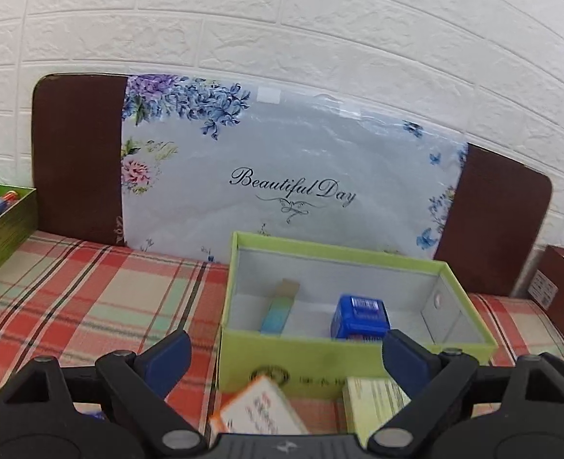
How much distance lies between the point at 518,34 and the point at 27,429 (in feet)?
2.17

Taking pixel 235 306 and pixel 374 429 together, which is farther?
pixel 235 306

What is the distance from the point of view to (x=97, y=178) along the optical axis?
480 millimetres

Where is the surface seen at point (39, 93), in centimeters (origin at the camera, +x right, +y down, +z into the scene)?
(-36.7, -21.1, 42.8)

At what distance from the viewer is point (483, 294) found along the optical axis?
58.8 cm

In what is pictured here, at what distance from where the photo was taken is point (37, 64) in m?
0.42

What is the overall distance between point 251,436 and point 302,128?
1.446ft

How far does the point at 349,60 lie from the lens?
1.469ft

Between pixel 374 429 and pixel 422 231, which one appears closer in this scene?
pixel 374 429

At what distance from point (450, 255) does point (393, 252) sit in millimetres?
106

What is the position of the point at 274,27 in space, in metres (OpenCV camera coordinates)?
(-0.011, -0.269, 0.426)

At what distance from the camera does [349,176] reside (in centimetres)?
49.2

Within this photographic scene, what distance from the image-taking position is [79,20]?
399 mm

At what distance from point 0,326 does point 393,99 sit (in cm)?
59.0

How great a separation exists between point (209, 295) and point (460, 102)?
0.46 meters

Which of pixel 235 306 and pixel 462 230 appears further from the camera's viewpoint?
pixel 462 230

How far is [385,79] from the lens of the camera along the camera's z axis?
0.46 meters

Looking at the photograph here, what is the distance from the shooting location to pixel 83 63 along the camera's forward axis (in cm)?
42.8

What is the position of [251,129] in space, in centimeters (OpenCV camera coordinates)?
(-4.1, -13.2, 46.1)

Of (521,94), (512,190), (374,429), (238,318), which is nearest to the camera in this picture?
(374,429)

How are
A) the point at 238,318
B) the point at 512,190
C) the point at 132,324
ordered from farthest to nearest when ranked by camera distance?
the point at 512,190 → the point at 238,318 → the point at 132,324

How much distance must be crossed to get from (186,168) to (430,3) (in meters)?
0.42

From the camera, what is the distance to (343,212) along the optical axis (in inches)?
20.20
